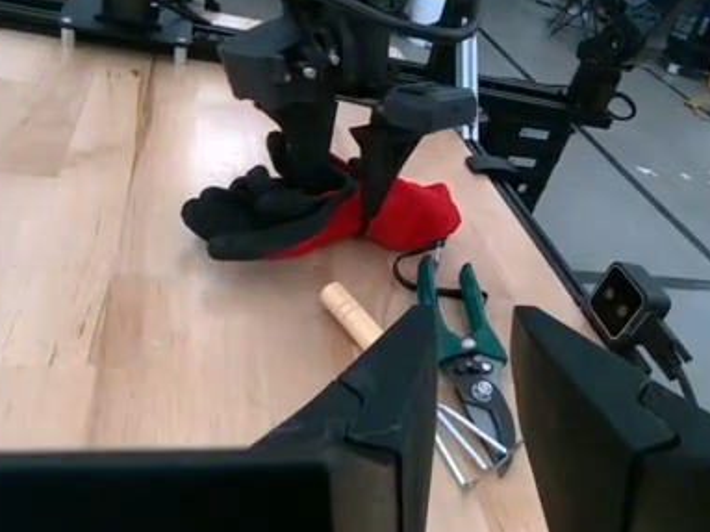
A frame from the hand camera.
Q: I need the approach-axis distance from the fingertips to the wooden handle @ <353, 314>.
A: I'd say 23.7 cm.
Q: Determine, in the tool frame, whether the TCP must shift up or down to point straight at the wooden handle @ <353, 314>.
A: The gripper should go down.
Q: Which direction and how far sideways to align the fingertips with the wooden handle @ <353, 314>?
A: Maybe 5.4 cm left.
